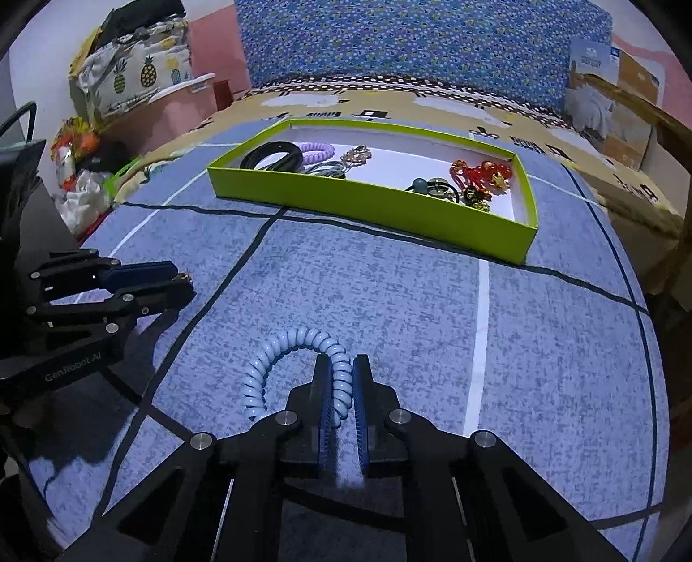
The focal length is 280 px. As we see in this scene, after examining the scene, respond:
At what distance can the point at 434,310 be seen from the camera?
145 millimetres

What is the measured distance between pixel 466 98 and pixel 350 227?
1.142 m

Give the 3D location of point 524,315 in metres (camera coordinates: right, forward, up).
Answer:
(0.106, 0.138, -0.019)

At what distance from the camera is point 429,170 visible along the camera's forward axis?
0.254 meters

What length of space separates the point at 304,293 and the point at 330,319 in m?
0.024

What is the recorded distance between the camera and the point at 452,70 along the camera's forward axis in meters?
0.959

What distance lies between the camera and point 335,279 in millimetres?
162

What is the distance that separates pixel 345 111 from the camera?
67.3cm

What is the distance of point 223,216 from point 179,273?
0.225 ft

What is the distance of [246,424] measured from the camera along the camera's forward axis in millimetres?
106

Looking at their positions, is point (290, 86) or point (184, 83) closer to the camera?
point (184, 83)

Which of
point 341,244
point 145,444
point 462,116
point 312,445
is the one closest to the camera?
point 312,445

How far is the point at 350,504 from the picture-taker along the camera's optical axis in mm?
83

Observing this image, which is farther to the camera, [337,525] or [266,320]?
[266,320]

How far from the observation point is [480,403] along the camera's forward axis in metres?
0.109

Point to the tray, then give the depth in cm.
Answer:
[373,202], 18.2 cm

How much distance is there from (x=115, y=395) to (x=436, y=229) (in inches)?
9.03

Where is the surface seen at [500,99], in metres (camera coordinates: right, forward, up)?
(0.714, 0.917, 0.847)

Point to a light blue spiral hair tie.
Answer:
(292, 345)
